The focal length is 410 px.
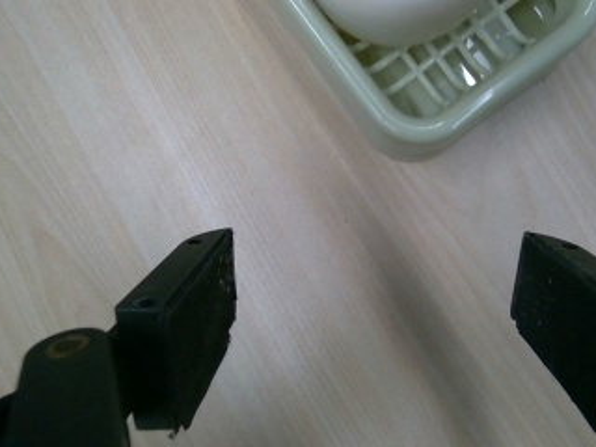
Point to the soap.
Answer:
[388, 15]

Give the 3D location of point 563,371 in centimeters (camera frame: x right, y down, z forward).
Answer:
(5.3, 3.0, 7.6)

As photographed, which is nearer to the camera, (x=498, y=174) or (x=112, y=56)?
(x=498, y=174)

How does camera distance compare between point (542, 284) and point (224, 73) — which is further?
point (224, 73)

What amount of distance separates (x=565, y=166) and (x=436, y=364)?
0.304 ft

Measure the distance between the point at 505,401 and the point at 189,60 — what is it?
19.0 cm

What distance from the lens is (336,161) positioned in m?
0.16

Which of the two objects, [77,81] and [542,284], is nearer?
[542,284]

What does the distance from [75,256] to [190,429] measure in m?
0.09

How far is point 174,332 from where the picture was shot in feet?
0.22

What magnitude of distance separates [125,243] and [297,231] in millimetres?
74

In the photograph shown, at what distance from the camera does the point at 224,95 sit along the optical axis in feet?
0.56

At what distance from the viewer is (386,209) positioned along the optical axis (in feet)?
0.52

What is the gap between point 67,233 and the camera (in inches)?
7.24

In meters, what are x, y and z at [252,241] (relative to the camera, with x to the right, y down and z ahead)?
(-0.018, 0.007, 0.170)

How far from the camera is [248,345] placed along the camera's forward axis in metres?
0.17

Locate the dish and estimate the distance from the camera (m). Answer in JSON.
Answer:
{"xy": [425, 127], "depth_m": 0.125}

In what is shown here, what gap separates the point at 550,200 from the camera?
5.86 inches

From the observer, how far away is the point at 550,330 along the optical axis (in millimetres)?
80
